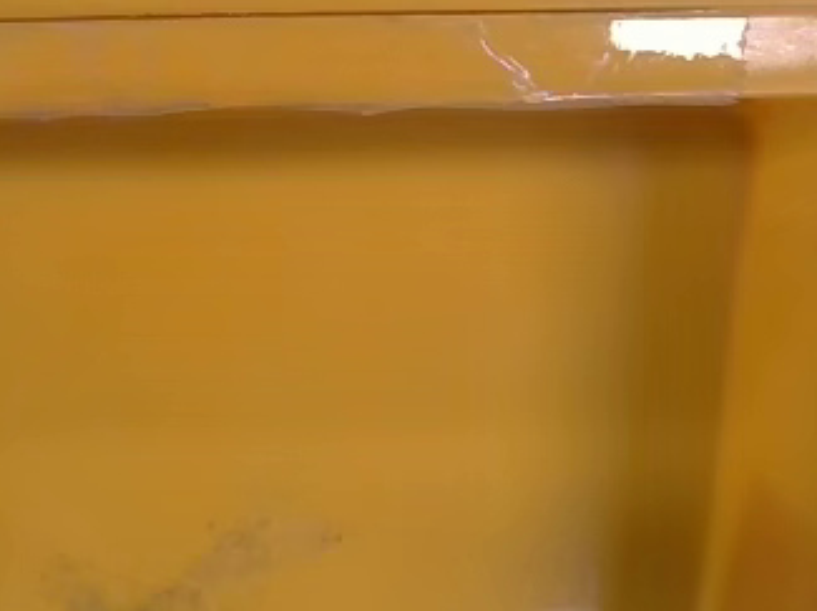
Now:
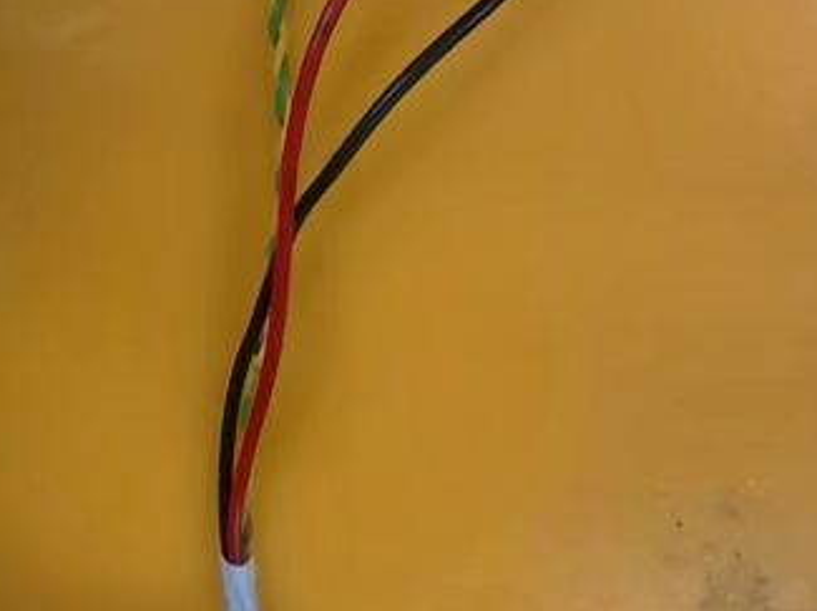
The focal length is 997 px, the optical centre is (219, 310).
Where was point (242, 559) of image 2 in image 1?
out of view
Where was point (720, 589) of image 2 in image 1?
[74, 605]
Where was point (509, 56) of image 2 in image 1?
out of view
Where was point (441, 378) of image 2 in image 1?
out of view
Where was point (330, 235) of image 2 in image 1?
out of view
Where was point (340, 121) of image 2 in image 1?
out of view
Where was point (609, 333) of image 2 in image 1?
out of view
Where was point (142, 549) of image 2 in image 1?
out of view
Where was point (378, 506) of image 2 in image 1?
out of view
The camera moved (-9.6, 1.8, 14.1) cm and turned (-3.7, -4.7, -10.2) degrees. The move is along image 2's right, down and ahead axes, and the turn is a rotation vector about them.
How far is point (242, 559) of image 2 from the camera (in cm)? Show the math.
In image 1: out of view, so can't triangulate
Depth ≈ 13.3 cm
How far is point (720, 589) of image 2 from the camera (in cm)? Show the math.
In image 1: (74, 605)
Lens distortion: small
Corrected for the turn = (74, 605) rotated by (3.7, 4.7, 10.2) degrees = (115, 512)
Parallax in x = 115 - 720 = -605 px
Pixels from centre = 115 - 219 = -104 px
Depth = (focal length × move right - pixels from centre × move ahead) / parallax = (997 × (-9.6) - (-104) × 14.1) / (-605) = (-9571.2 - (-1466.4)) / (-605) = -8104.8 / (-605) = 13.4 cm
